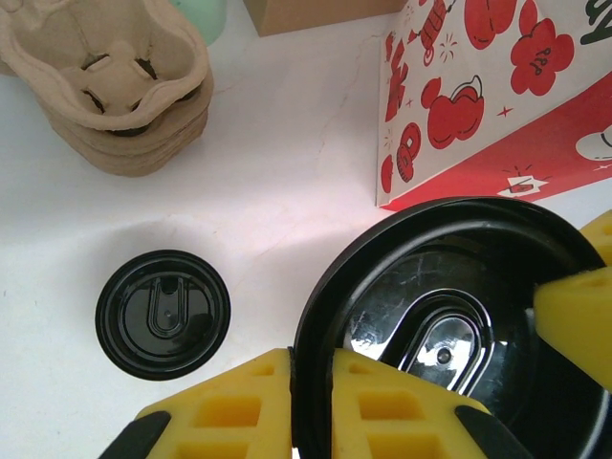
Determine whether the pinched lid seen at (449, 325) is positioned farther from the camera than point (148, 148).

No.

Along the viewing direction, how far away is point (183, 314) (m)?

~0.279 m.

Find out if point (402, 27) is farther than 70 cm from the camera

No.

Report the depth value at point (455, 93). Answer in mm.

~274 mm.

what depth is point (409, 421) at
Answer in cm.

~6.0 cm.

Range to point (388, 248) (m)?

~0.085 m.

